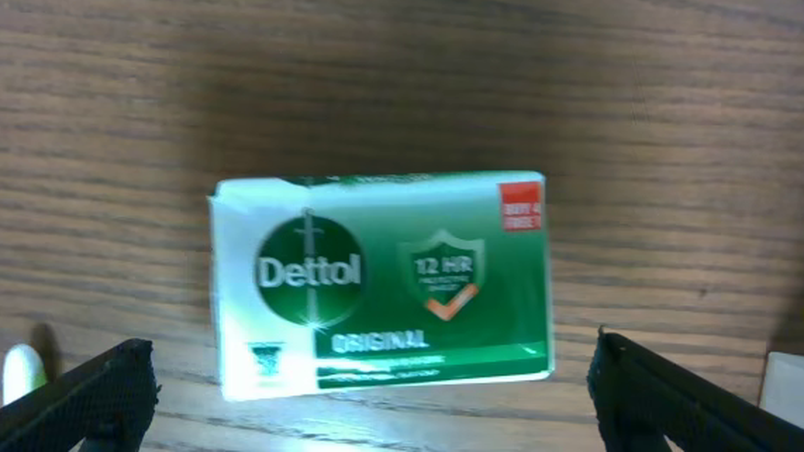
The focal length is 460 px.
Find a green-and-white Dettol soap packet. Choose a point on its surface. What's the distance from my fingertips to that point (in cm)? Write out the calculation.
Where the fingertips would meet: at (359, 361), depth: about 9.5 cm
Green-and-white Dettol soap packet: at (383, 285), depth: about 11.2 cm
Forward = object depth - fingertip depth = 11.2 - 9.5 = 1.7 cm
Right of the fingertips: about 0.6 cm
Down from the fingertips: about -1.3 cm
Distance = sqrt(forward^2 + right^2 + down^2) = sqrt(1.7^2 + 0.6^2 + (-1.3)^2) = 2.2 cm
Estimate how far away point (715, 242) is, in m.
0.147
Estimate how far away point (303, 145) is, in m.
0.140
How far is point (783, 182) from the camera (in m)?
0.147
